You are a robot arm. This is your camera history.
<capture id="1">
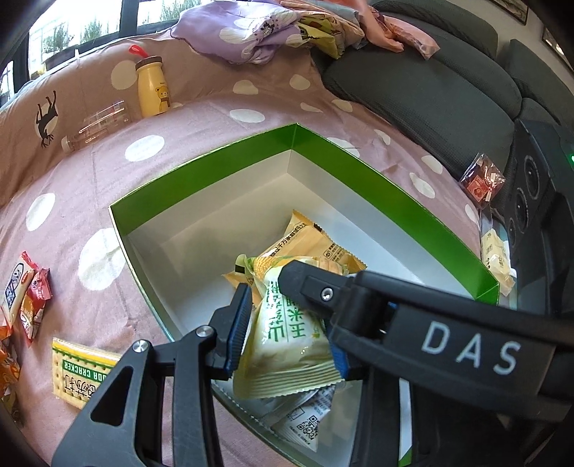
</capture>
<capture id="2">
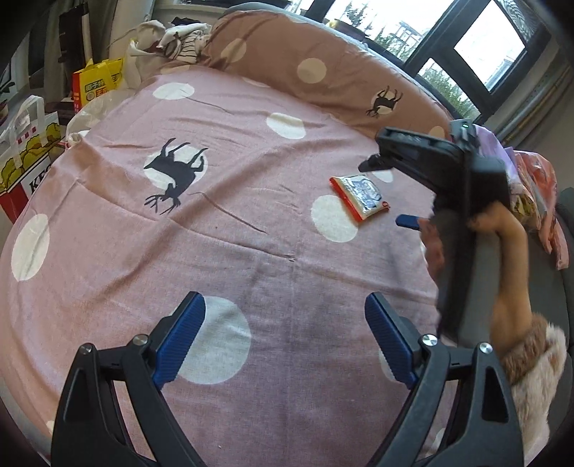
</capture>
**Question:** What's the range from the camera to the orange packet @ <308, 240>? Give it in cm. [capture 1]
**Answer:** About 17.5 cm.

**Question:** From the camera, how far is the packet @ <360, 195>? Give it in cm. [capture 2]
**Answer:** About 28.8 cm.

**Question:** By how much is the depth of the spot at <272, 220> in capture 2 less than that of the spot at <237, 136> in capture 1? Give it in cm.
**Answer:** 8.7 cm.

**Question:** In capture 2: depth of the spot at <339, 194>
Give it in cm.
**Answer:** About 28.7 cm.

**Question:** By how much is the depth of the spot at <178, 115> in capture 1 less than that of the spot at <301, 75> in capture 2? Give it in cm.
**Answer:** 8.2 cm.

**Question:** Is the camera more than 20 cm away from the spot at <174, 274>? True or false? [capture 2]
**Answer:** False.

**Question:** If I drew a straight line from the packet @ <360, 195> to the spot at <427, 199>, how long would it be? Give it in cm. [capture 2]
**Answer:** About 25.1 cm.

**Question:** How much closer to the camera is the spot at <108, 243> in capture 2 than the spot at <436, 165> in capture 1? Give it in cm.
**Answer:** 33.9 cm.

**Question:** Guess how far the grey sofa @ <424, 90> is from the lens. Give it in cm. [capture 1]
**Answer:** About 45.5 cm.

